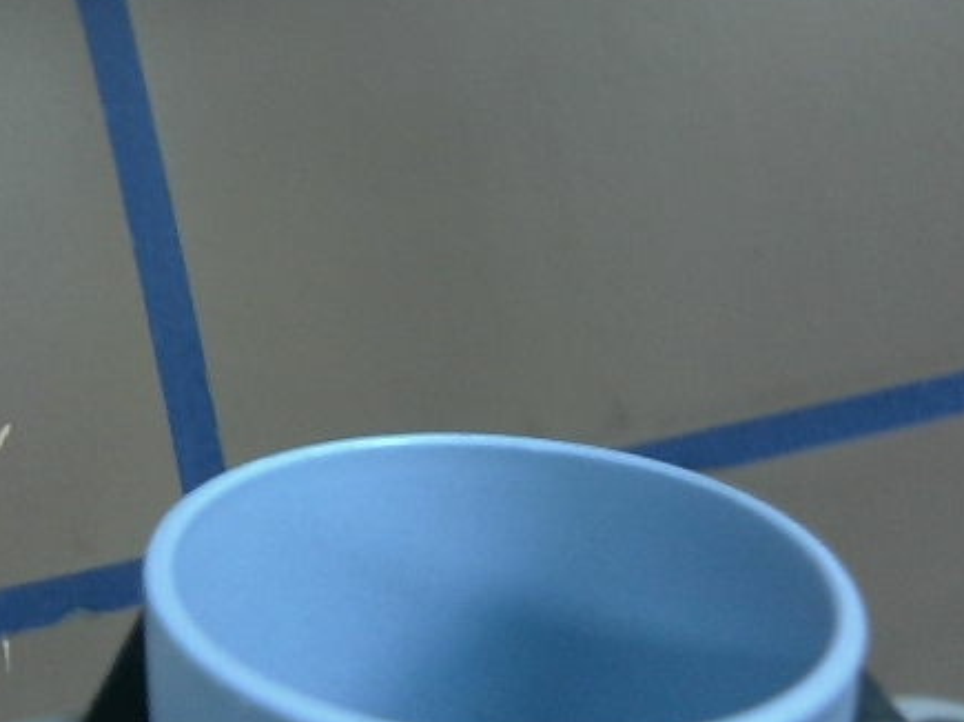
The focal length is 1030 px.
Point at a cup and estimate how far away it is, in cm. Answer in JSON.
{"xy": [393, 605], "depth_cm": 14.3}
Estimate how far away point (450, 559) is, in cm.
14.4
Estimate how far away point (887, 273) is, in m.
0.244
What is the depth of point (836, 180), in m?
0.242
